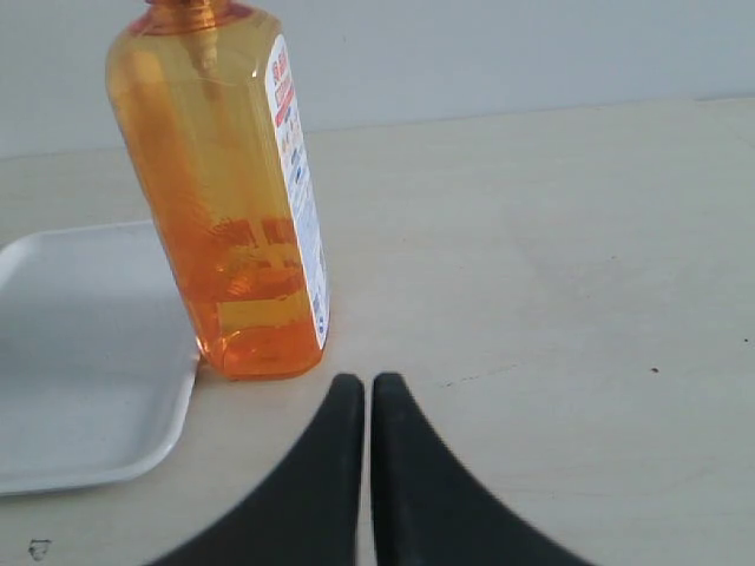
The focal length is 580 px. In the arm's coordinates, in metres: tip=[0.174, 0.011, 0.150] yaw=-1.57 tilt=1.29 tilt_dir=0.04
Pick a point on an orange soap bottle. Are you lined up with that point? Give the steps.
Orange soap bottle: at (230, 201)
Going straight down, the gripper lands: below the picture
Offset right in the picture ≈ -0.076 m
Offset up in the picture ≈ 0.171 m
Picture right, in the arm's axes = (cos(yaw), sin(yaw)) = (cos(-1.57), sin(-1.57)) = (0.001, -1.000)
Picture up, in the arm's axes = (-sin(yaw), cos(yaw)) = (1.000, 0.001)
Move = offset right × picture right + offset up × picture up = -0.076 × (0.001, -1.000) + 0.171 × (1.000, 0.001) = (0.171, 0.076) m
New position = tip + move = (0.174, 0.011) + (0.171, 0.076) = (0.345, 0.087) m
Length of the move = √(0.171² + 0.076²) = 0.187 m
Lined up (within 0.02 m)? 0.187 ≥ 0.02, so no
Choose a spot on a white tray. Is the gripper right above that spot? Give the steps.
White tray: at (83, 355)
Going straight down, the gripper lands: below the picture
Offset right in the picture ≈ -0.214 m
Offset up in the picture ≈ 0.200 m
Picture right, in the arm's axes = (cos(yaw), sin(yaw)) = (cos(-1.57), sin(-1.57)) = (0.001, -1.000)
Picture up, in the arm's axes = (-sin(yaw), cos(yaw)) = (1.000, 0.001)
Move = offset right × picture right + offset up × picture up = -0.214 × (0.001, -1.000) + 0.200 × (1.000, 0.001) = (0.200, 0.214) m
New position = tip + move = (0.174, 0.011) + (0.200, 0.214) = (0.374, 0.225) m
Length of the move = √(0.200² + 0.214²) = 0.293 m
Lined up (within 0.02 m)? 0.293 ≥ 0.02, so no
